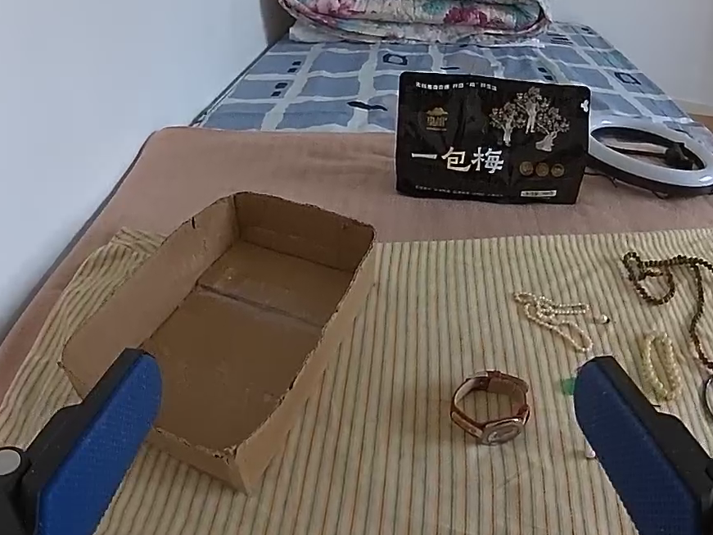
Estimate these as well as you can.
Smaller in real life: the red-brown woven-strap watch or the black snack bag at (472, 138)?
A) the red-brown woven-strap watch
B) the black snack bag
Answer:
A
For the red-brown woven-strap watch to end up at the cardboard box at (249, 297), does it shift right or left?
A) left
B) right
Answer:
A
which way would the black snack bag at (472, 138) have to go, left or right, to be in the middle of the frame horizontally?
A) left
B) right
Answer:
A
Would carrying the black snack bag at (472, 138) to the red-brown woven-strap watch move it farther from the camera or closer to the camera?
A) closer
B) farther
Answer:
A
